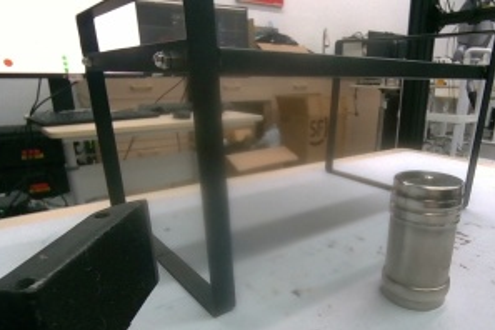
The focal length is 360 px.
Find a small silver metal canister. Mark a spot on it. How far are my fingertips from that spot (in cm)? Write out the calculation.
Where the fingertips would meet: pixel (326, 224), depth ≈ 11.4 cm
Small silver metal canister: pixel (425, 194), depth ≈ 20.0 cm
Forward = object depth − fingertip depth = 20.0 − 11.4 = 8.6 cm
Right of the fingertips ≈ 6.2 cm
Down from the fingertips ≈ -1.1 cm
Straight-line distance = √(forward² + right² + down²) = √(8.6² + 6.2² + (-1.1)²) = 10.7 cm
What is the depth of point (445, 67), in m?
0.31
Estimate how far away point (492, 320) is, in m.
0.21
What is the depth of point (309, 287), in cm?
24.7
